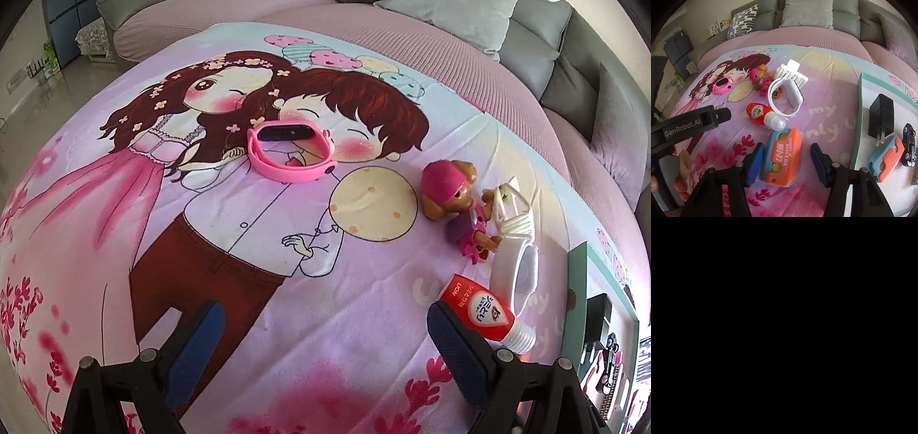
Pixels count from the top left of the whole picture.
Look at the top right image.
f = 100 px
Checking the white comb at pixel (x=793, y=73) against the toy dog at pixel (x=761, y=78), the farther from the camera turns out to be the toy dog.
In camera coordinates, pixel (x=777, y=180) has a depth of 9 centimeters.
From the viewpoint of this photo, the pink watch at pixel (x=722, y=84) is 23 centimeters away.
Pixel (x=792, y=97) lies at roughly 15 centimeters from the camera.
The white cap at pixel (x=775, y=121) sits 11 centimeters from the camera.
